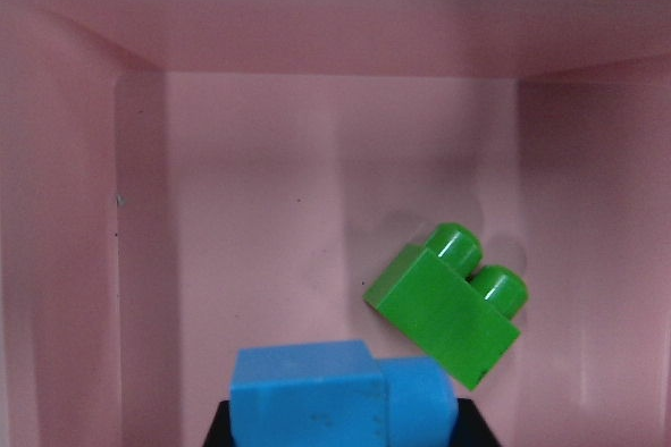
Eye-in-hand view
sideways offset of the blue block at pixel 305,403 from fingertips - Left 1.3 cm.
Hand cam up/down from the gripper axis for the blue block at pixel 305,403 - Up.
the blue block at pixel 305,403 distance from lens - 12.7 cm.
